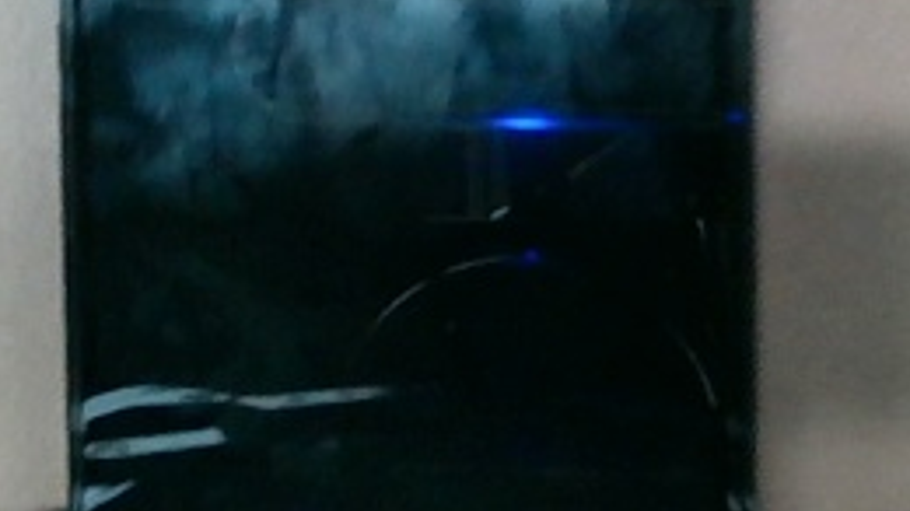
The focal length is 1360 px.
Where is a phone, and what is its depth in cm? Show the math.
Pixel: (411, 169)
Edges: (68, 358), (754, 358)
Span in pixels = 754 - 68 = 686 px
Real span ~ 7.2 cm
Distance from the camera = focal length * real span / span in pixels = 1360 * 7.2 / 686 = 14.3 cm
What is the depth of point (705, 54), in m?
0.14
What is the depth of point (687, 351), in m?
0.14
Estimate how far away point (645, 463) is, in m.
0.14
